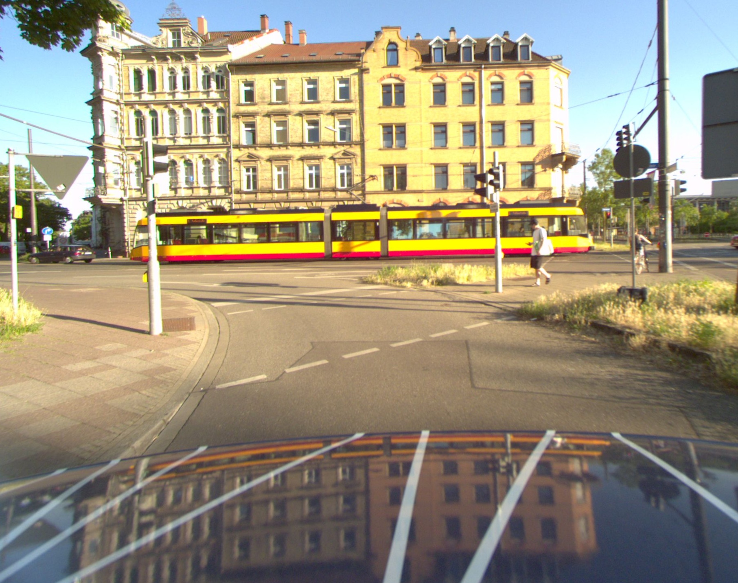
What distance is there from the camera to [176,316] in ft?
28.7

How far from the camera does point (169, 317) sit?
8.70 m

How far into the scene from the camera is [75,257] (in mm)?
30538

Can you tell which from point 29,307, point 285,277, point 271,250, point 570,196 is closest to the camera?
point 29,307

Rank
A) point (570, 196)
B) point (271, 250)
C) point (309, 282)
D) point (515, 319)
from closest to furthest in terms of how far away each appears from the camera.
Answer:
point (515, 319) < point (309, 282) < point (271, 250) < point (570, 196)

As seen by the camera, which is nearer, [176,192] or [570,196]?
[570,196]

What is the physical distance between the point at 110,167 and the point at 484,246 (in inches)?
1211

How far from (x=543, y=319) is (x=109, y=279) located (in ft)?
60.0

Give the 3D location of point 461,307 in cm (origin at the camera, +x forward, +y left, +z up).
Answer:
(806, -209, -35)

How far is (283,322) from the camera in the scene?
26.0 feet

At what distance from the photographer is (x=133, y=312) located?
936 centimetres

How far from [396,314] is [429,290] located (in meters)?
2.92

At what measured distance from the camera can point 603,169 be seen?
35574mm

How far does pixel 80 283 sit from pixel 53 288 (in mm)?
2301

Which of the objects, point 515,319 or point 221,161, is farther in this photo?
point 221,161

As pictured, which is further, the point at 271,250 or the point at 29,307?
the point at 271,250

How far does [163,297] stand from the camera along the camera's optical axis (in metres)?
11.9

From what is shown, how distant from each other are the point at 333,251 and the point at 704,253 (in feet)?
72.8

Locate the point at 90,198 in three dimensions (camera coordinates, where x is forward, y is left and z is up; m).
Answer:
(33.02, 21.94, 7.73)

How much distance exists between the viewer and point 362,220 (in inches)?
884

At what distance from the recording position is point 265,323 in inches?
316

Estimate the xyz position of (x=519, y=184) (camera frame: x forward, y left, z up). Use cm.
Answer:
(2772, -1222, 854)

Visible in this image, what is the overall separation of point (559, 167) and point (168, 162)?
107ft
